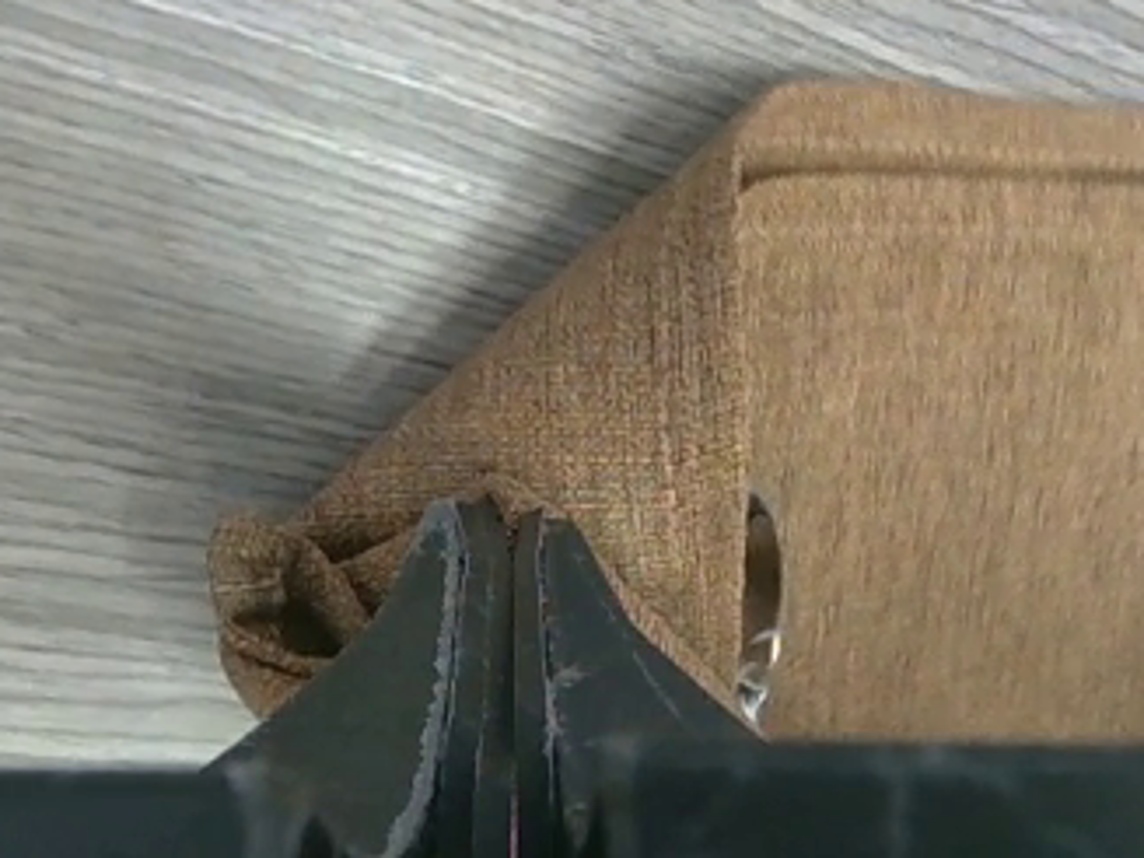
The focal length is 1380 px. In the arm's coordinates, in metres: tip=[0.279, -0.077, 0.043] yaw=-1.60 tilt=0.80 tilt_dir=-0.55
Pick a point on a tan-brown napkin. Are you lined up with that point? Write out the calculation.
Tan-brown napkin: at (1121, 411)
Where the gripper would land if it went straight down: (434, 497)
Gap right in the picture ≈ 0.132 m
Gap up in the picture ≈ -0.005 m, ignoring height (the point only appears above the landing spot because of the viewpoint)
Picture right, in the arm's axes = (cos(yaw), sin(yaw)) = (cos(-1.60), sin(-1.60)) = (-0.029, -1.000)
Picture up, in the arm's axes = (-sin(yaw), cos(yaw)) = (1.000, -0.029)
Move = gap right · picture right + gap up · picture up = 0.132 · (-0.029, -1.000) + (-0.005) · (1.000, -0.029) = (-0.009, -0.132) m
New position = tip + move = (0.279, -0.077) + (-0.009, -0.132) = (0.270, -0.209) m
Distance to move = √((-0.009)² + (-0.132)²) = 0.132 m
Lined up (within 0.02 m)? 0.132 ≥ 0.02, so no
